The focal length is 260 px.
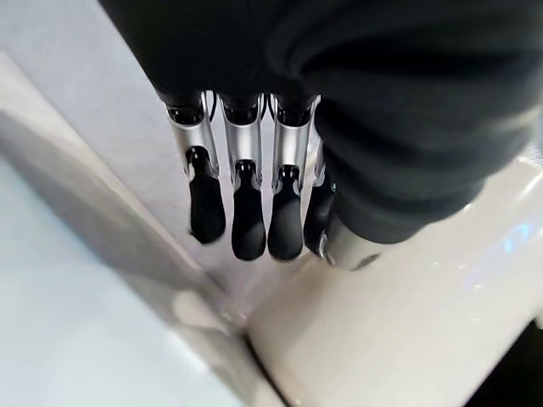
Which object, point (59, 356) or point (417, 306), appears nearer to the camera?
point (59, 356)

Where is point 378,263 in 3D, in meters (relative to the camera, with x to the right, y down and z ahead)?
(0.049, 0.021, 0.129)

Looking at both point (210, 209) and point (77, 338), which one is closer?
point (77, 338)

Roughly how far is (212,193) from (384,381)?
112 millimetres

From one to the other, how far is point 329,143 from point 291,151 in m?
0.056

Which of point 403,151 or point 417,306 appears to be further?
point 417,306

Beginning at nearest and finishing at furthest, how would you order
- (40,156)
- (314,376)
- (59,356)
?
(59,356) < (40,156) < (314,376)

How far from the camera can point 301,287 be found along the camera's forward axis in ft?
0.441

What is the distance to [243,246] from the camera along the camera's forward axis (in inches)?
5.07

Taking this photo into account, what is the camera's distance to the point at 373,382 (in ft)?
0.368

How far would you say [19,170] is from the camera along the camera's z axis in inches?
2.80

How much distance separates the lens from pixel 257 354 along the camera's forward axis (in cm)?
12.7

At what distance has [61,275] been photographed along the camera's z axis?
6.2 cm

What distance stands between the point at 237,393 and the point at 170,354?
28 mm

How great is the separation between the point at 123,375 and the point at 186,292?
0.051 meters

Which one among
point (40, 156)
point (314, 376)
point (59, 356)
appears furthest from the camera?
point (314, 376)

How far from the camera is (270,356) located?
123 mm

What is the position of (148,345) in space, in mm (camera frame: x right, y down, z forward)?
(-34, 33, 70)

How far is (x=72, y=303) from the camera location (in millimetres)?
61

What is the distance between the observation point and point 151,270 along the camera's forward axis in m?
0.099

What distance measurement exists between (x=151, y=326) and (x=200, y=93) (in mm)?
77

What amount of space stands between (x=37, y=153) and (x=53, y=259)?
50mm

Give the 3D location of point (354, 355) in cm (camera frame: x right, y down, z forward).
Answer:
(3.4, 6.0, 11.7)
